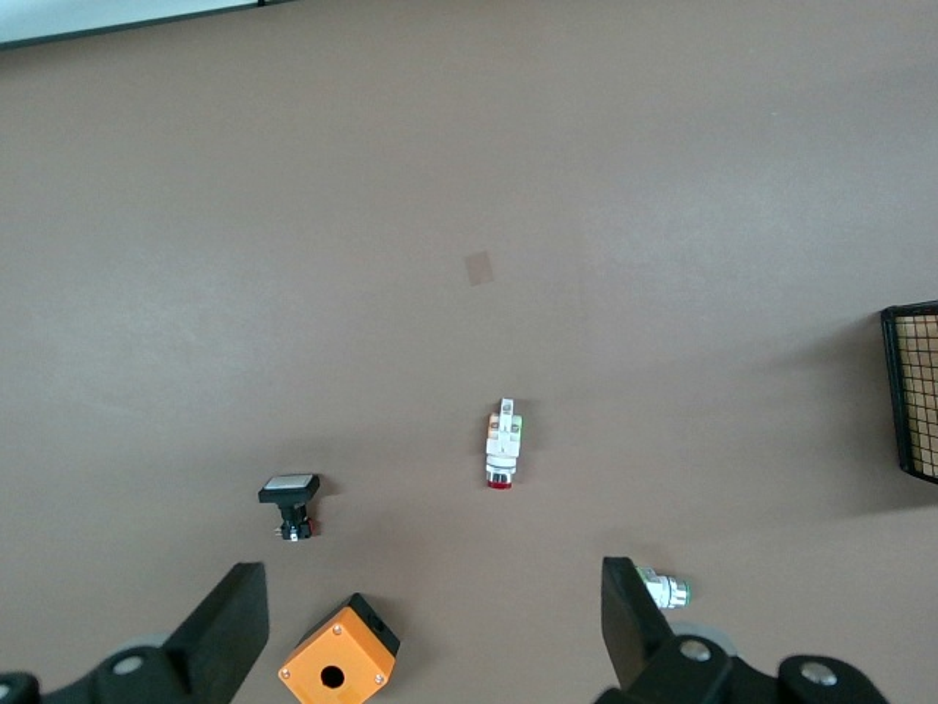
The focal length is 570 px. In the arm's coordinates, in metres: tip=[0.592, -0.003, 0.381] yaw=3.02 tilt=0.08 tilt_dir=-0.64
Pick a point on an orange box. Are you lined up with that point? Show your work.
Orange box: at (340, 663)
Going straight down, the gripper lands at: (490, 401)
Offset right in the picture ~ -0.137 m
Offset up in the picture ~ -0.226 m
Picture right, in the arm's axes = (cos(yaw), sin(yaw)) = (cos(3.02), sin(3.02)) = (-0.993, 0.121)
Picture up, in the arm's axes = (-sin(yaw), cos(yaw)) = (-0.121, -0.993)
Move = offset right * picture right + offset up * picture up = -0.137 * (-0.993, 0.121) + (-0.226) * (-0.121, -0.993) = (0.163, 0.208) m
Target = tip + move = (0.592, -0.003) + (0.163, 0.208) = (0.755, 0.205) m
Length of the move = sqrt(0.163**2 + 0.208**2) = 0.264 m
Lined up (within 0.02 m)? 0.264 >= 0.02, so no
